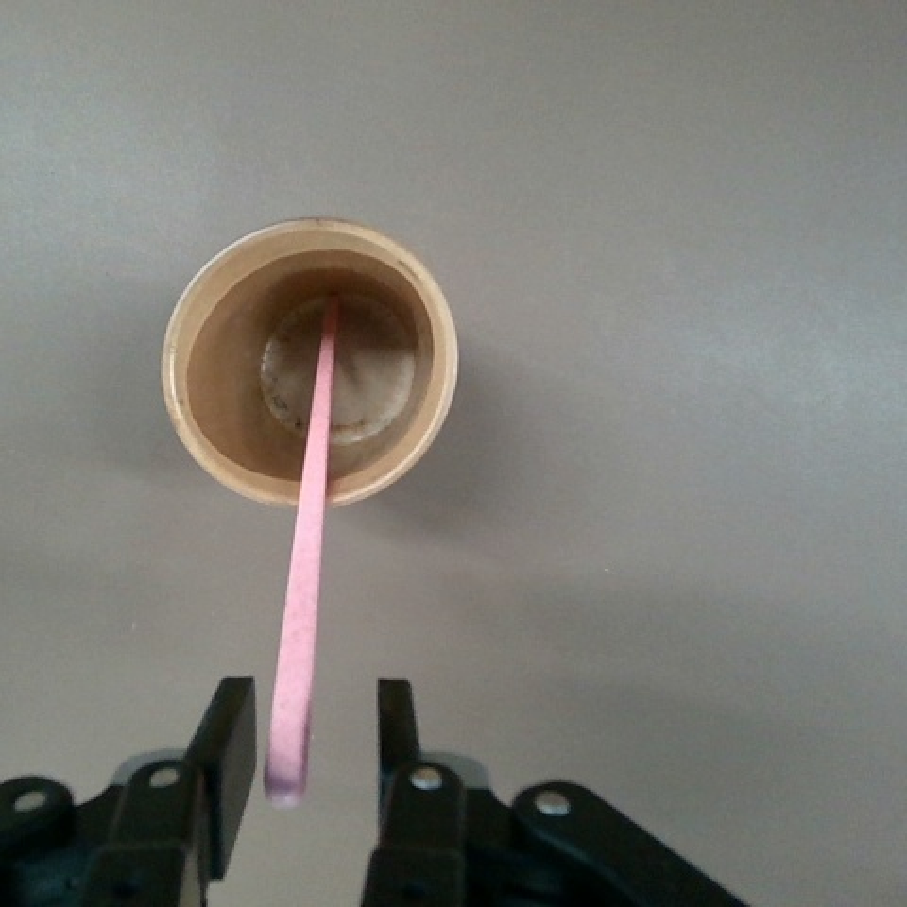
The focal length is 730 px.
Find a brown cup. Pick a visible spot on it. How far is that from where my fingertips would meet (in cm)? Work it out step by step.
Where the fingertips would meet: at (319, 722), depth ≈ 16.4 cm
Brown cup: at (239, 358), depth ≈ 27.5 cm
Ahead = object depth − fingertip depth = 27.5 − 16.4 = 11.1 cm
Right of the fingertips ≈ -3.7 cm
Down from the fingertips ≈ -9.7 cm
Total distance = √(ahead² + right² + down²) = √(11.1² + (-3.7)² + (-9.7)²) = 15.2 cm
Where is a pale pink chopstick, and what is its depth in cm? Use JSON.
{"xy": [297, 643], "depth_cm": 15.0}
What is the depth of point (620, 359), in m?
0.32
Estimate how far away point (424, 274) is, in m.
0.20
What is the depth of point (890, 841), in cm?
34.7
